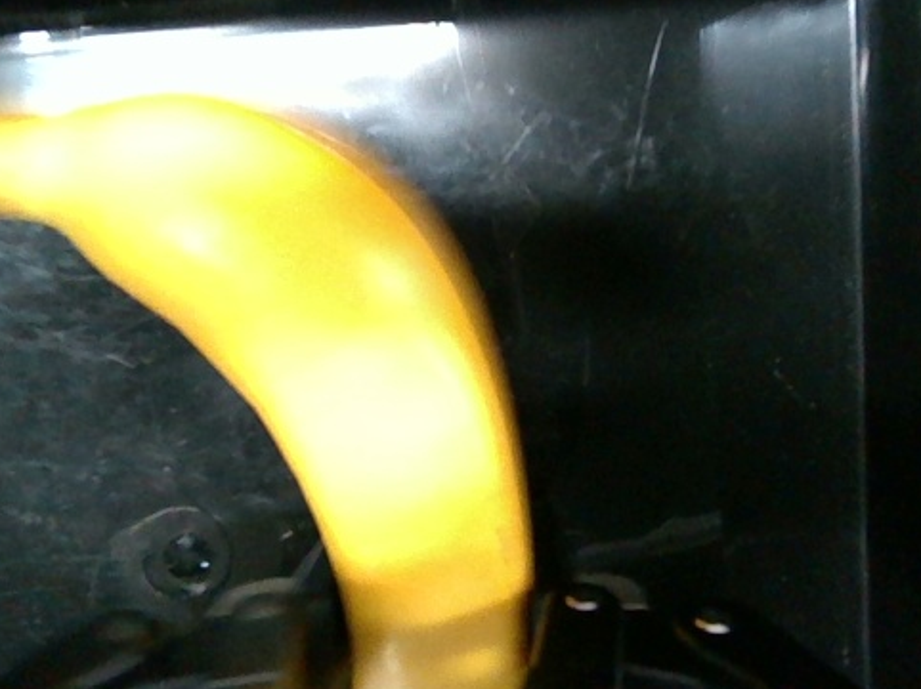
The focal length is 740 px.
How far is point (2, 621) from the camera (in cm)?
15.2
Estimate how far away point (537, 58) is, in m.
0.145
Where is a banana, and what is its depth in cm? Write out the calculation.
Position in the image: (356, 354)
Opposite edges: (88, 107), (526, 617)
Size in pixels = √((526 − 88)² + (617 − 107)²) = 672 px
Actual size ≈ 10.7 cm
Depth = focal length × actual size / size in pixels = 740 × 10.7 / 672 = 11.8 cm
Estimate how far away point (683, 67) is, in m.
0.149
